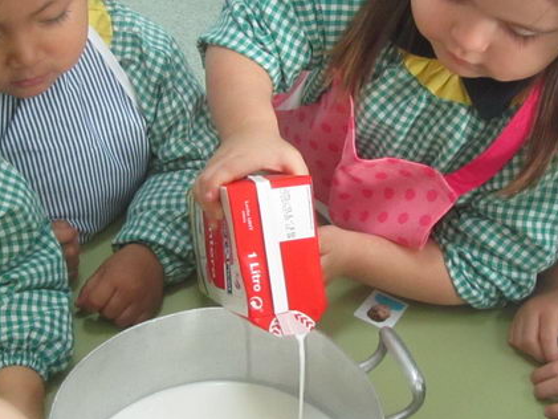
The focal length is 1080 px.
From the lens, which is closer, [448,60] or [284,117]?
[448,60]

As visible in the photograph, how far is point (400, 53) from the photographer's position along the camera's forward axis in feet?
2.85

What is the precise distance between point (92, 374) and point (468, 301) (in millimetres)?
303

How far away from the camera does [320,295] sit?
0.68m

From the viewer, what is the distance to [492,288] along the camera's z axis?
0.85m

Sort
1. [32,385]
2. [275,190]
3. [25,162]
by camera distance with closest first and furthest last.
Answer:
1. [275,190]
2. [32,385]
3. [25,162]

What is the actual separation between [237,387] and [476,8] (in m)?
0.33

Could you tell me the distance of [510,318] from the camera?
87 cm

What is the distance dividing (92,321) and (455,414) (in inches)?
11.6

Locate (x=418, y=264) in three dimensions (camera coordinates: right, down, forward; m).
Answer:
(0.11, 0.04, 0.86)

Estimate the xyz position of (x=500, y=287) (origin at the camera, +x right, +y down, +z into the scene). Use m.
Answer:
(0.18, 0.06, 0.85)

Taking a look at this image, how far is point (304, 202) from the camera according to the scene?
25.9 inches

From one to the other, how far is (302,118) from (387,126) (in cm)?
10

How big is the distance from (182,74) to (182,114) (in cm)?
5

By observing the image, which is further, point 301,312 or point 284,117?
point 284,117

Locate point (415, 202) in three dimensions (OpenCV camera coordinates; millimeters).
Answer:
(111, -6, 871)

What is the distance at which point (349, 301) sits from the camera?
2.89 feet

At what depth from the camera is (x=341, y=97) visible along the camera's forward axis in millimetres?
899

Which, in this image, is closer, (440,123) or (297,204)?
(297,204)

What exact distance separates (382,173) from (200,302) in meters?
0.18

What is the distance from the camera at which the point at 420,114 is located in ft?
2.87

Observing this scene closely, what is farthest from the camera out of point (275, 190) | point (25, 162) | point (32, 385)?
point (25, 162)

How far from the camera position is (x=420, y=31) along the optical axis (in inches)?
32.6
